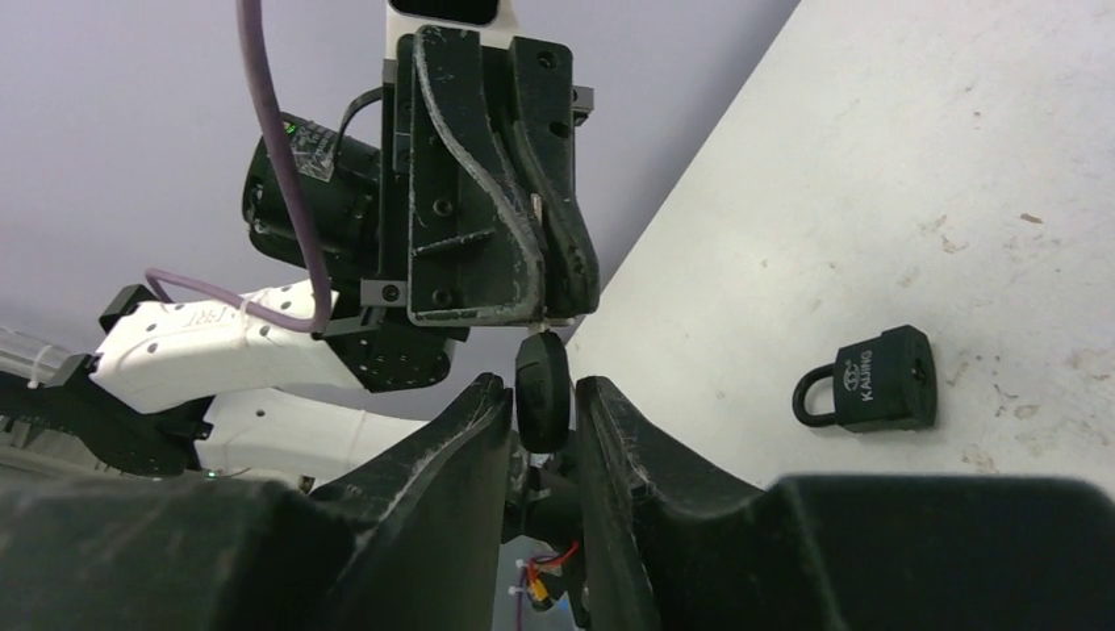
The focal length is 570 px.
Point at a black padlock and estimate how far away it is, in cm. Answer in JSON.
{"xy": [884, 375], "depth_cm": 32.0}
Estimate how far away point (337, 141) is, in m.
0.261
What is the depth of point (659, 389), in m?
0.541
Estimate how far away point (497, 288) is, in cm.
14.8
